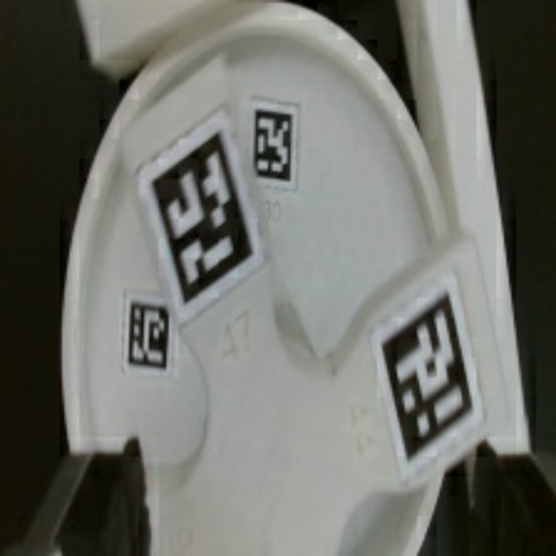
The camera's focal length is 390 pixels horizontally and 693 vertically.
[INFO] point x=157, y=35 distance to camera (meters): 0.186
[INFO] camera depth of point x=48, y=408 (meters): 0.214
[INFO] point x=343, y=415 vs point x=28, y=418 farther: point x=28, y=418
[INFO] estimated 3D distance, point x=343, y=415 to point x=157, y=35 (meters): 0.139
[INFO] distance camera to point x=408, y=475 (meters): 0.108
[INFO] farther of point x=90, y=70 and point x=326, y=507: point x=90, y=70
[INFO] line length point x=28, y=418 to point x=90, y=70 (meters): 0.111
